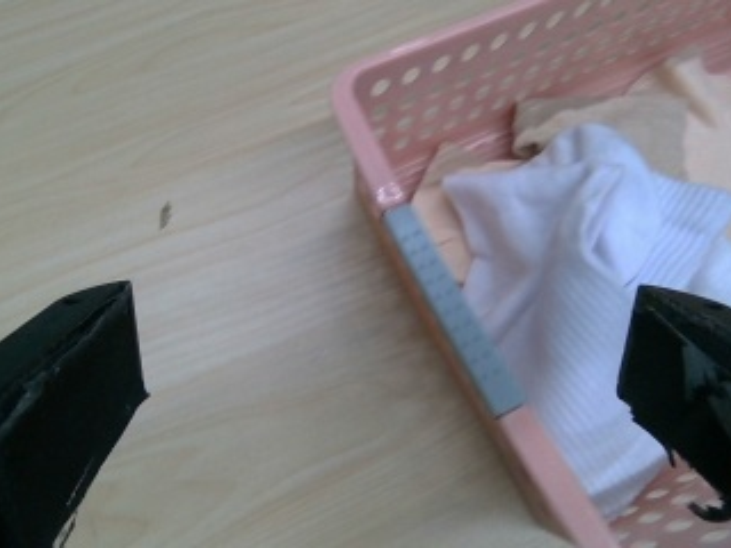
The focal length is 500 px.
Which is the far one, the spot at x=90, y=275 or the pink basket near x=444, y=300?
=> Between the spot at x=90, y=275 and the pink basket near x=444, y=300, the more distant from the lens is the spot at x=90, y=275.
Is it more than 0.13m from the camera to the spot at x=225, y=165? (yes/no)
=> yes
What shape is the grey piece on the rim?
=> It is a long, thin rectangle.
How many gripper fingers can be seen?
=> Two gripper fingers can be seen.
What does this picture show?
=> A pink plastic basket holding white and beige cloths sits on a light wood-grain surface, with two black gripper fingers at the sides of the view.
